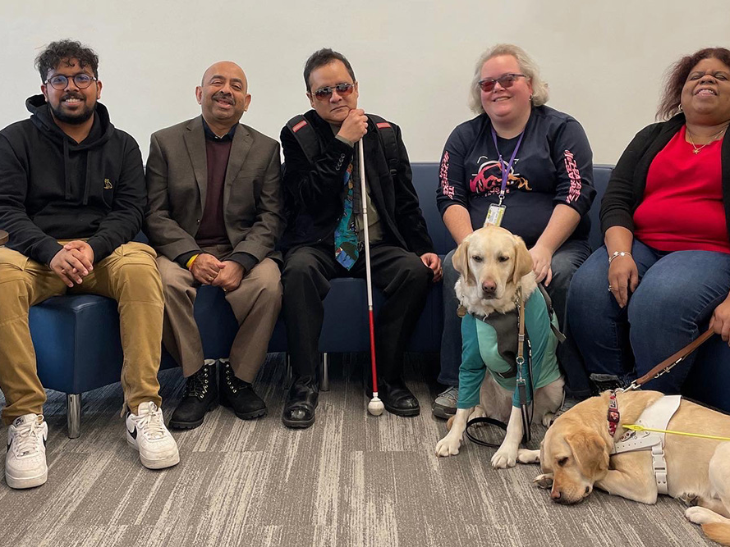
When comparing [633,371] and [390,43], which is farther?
[390,43]

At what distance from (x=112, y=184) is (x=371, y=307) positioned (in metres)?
1.09

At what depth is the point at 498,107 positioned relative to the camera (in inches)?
107

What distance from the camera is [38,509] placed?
74.6 inches

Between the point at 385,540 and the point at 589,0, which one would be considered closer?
the point at 385,540

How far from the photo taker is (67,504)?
6.30ft

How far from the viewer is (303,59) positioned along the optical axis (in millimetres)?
3541

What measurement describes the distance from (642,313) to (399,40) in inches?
78.6

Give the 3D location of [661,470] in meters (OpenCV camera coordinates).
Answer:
(0.80, 0.53, 1.84)

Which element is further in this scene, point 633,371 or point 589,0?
point 589,0

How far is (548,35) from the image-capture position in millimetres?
3486

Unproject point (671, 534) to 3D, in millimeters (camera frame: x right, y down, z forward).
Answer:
(779, 664, 1727)

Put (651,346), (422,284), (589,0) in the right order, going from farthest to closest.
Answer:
(589,0)
(422,284)
(651,346)

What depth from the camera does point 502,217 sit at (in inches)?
106

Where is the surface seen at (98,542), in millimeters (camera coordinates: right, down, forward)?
(-676, 682, 1729)

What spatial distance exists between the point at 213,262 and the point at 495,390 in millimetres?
1132

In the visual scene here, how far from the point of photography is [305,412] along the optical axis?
8.15 feet

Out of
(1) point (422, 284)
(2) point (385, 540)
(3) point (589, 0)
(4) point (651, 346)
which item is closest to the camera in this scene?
(2) point (385, 540)

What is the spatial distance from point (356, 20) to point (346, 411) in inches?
79.5

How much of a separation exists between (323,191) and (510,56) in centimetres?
93

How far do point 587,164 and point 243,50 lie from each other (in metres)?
1.86

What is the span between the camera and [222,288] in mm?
2578

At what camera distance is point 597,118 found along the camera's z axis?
3593 millimetres
